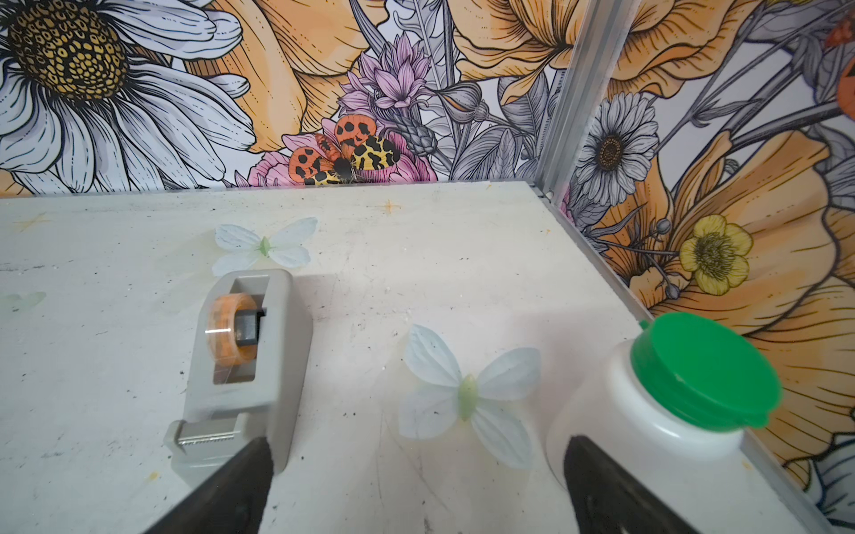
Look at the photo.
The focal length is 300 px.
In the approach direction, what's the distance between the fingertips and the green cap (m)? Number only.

0.020

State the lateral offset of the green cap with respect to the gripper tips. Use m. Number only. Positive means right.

+0.102

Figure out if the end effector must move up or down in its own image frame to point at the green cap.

up

